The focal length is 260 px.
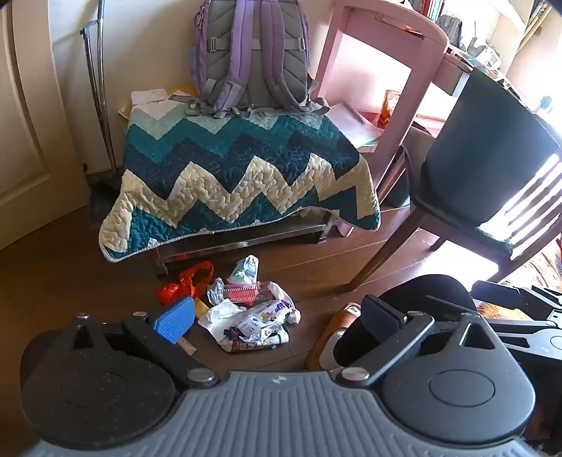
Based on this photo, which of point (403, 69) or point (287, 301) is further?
point (403, 69)

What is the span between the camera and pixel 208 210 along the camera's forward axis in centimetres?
58.5

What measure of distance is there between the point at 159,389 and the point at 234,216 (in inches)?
23.49

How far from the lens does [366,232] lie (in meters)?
1.028

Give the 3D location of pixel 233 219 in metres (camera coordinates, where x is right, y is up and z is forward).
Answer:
(-0.112, 0.036, 0.643)

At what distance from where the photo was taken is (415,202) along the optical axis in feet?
1.709

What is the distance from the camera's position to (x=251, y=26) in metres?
0.571

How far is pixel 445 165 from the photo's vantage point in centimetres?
47.9

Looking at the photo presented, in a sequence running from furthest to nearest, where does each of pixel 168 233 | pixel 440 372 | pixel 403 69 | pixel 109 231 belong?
1. pixel 403 69
2. pixel 168 233
3. pixel 109 231
4. pixel 440 372

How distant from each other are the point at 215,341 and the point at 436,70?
0.923 m

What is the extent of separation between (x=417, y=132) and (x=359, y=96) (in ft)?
1.518

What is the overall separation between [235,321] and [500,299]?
0.617 metres

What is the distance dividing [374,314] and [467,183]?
1.641 feet

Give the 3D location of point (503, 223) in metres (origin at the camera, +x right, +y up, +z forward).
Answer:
(0.657, 0.031, 0.557)

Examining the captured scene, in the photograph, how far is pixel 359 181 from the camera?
0.699m

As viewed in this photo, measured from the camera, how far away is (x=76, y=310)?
24.99 inches

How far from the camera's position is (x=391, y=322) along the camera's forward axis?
0.327ft

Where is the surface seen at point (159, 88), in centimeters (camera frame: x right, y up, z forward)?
(-39.8, 48.7, 72.3)

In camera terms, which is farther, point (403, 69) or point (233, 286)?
point (403, 69)

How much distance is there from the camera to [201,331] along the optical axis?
2.274 feet

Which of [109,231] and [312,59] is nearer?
[109,231]

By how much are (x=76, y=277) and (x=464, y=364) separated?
0.988 metres

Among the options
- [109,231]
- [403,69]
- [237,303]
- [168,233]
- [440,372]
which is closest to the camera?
[440,372]
